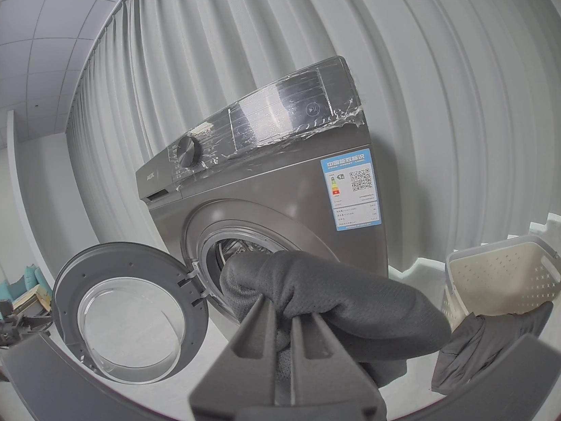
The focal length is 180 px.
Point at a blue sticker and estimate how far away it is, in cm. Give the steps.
Location: (348, 173)
Edges: (329, 197), (376, 185)
Size in the image = √((376 - 329)² + (197 - 185)²) = 49 px
Actual size ≈ 6.7 cm
Depth = focal length · actual size / size in the image = 180 · 6.7 / 49 = 24.6 cm
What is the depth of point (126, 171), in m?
1.32
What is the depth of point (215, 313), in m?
0.52
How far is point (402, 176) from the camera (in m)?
0.65
